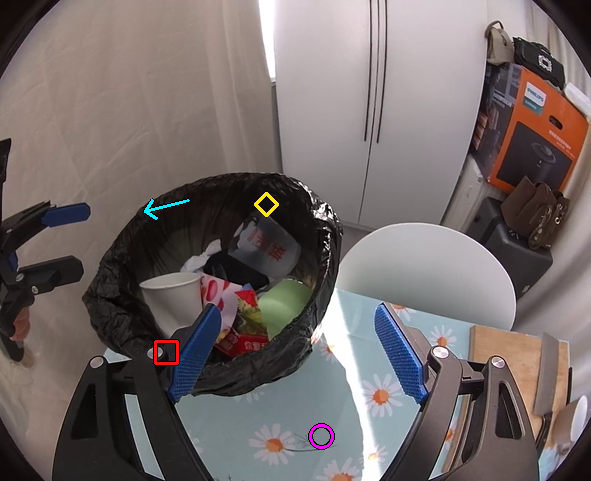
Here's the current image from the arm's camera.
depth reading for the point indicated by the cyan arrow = 23.6 centimetres.
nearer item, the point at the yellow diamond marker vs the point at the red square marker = The point at the red square marker.
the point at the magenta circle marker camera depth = 21.5 centimetres.
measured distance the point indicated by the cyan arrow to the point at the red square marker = 23.1 centimetres.
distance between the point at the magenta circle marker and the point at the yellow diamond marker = 31.4 centimetres.
